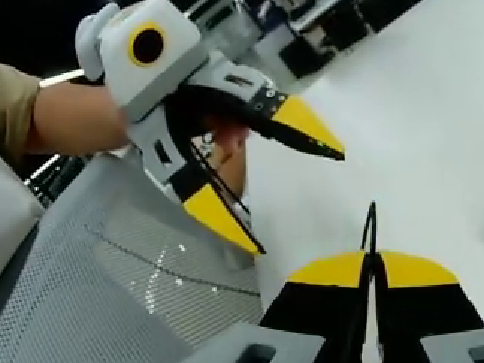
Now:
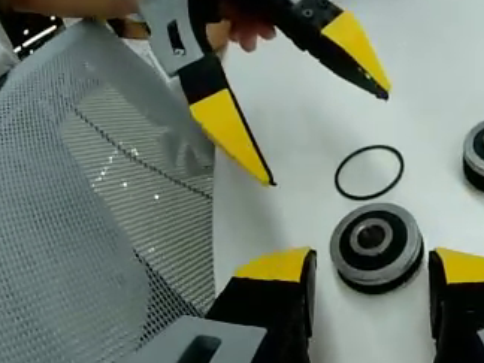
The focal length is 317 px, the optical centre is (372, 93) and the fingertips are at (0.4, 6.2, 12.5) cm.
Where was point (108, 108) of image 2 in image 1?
[143, 234]
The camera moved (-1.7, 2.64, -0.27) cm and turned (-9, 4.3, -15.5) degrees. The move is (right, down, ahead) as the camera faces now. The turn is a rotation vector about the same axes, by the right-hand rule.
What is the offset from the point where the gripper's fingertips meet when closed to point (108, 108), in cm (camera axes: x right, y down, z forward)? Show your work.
Same point in image 1: (143, 234)
Lens distortion: too large to triangulate
Depth by eye: about 19.7 cm
Right of the camera: about -22.2 cm
Down from the camera: about 1.2 cm
From the fingertips = (right, down, depth) - fingertips = (-22.2, 1.2, 19.7) - (0.4, 6.2, 12.5) = (-22.6, -5.0, 7.2) cm
Between the fingers? no
